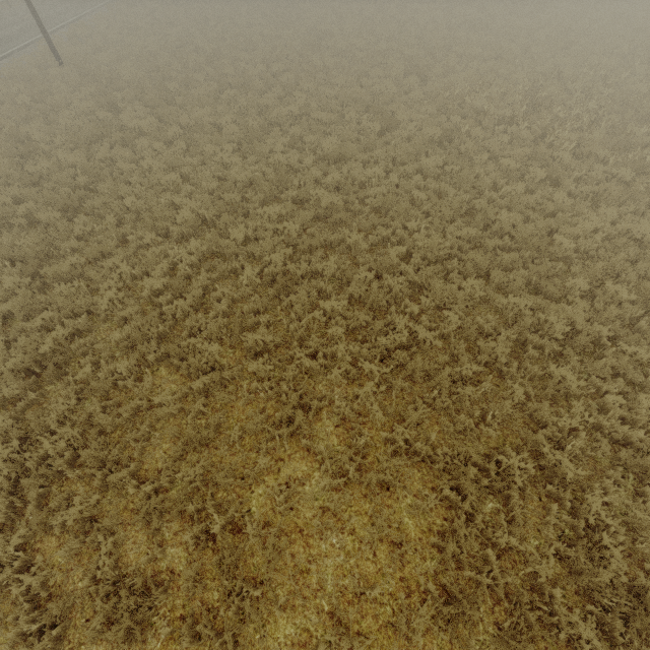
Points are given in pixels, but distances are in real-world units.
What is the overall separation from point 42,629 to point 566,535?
7548 mm

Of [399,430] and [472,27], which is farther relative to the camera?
[472,27]

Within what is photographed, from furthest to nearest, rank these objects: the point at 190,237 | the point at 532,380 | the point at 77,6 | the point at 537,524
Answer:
the point at 77,6 → the point at 190,237 → the point at 532,380 → the point at 537,524

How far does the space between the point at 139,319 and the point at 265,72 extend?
15275 mm

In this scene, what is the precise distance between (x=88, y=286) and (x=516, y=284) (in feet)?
35.4

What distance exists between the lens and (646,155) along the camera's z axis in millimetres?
10805

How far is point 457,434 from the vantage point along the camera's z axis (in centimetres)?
605

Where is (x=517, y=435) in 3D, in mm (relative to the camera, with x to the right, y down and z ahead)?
(3567, 2042, 6023)

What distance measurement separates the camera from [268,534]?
491 centimetres

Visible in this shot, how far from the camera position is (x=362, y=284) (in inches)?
320

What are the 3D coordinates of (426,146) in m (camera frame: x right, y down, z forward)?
(3.62, -6.38, 11.63)

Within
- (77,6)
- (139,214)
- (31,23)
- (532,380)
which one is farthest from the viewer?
(77,6)

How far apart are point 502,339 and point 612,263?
155 inches

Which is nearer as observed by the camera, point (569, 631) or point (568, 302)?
point (569, 631)

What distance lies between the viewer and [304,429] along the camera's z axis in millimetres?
5844

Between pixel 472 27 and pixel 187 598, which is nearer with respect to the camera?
pixel 187 598

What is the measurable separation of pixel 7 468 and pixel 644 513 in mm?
9991

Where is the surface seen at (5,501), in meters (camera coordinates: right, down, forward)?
(-5.22, 2.88, 5.31)

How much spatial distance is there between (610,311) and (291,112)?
1389 cm

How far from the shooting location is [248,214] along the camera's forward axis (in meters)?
10.2

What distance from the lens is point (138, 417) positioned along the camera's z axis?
634cm

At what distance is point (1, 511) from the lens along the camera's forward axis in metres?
5.42

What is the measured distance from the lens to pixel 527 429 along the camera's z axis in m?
6.09
